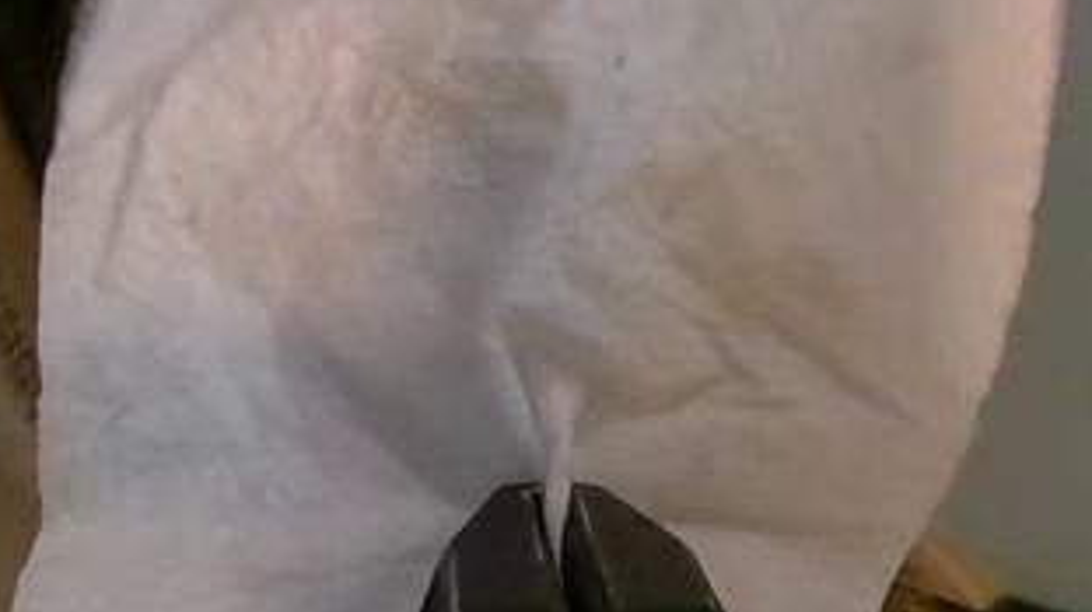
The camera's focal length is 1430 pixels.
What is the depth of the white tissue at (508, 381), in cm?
12.0
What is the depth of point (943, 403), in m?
0.12
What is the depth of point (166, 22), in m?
0.12
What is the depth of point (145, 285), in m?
0.12
